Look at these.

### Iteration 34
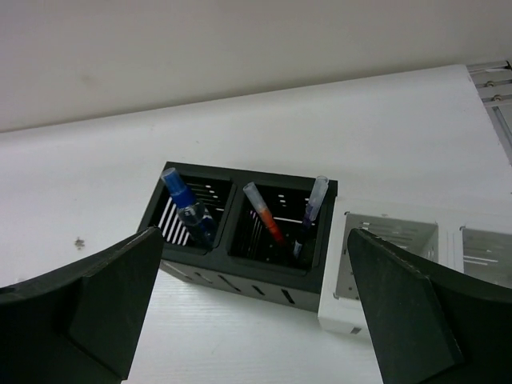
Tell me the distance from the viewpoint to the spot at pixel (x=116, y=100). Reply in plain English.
57 centimetres, roughly.
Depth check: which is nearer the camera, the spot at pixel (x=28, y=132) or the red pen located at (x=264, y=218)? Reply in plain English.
That would be the red pen located at (x=264, y=218).
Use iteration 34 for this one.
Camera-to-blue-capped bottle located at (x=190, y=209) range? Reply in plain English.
Around 34 centimetres.

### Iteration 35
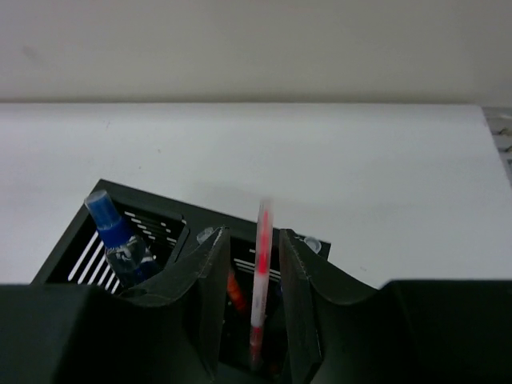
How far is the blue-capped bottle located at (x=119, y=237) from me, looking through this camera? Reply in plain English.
About 24 centimetres from the camera.
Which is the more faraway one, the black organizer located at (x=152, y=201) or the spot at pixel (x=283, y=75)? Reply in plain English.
Looks like the spot at pixel (x=283, y=75).
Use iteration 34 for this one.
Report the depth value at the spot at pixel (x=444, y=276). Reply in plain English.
It's roughly 9 centimetres from the lens.
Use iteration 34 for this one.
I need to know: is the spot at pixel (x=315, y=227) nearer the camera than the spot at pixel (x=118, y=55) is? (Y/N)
Y
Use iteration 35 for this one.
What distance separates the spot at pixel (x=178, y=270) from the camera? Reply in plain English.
That's 9 centimetres.
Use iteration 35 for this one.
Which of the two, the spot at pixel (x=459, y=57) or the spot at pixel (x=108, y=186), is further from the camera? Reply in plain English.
It's the spot at pixel (x=459, y=57).
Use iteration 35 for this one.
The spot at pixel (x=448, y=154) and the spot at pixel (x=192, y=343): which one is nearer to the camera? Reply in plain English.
The spot at pixel (x=192, y=343), by the look of it.
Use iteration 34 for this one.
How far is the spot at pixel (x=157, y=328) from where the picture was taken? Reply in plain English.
The spot at pixel (x=157, y=328) sits about 39 centimetres away.
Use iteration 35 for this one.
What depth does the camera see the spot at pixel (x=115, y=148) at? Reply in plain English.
44 centimetres.
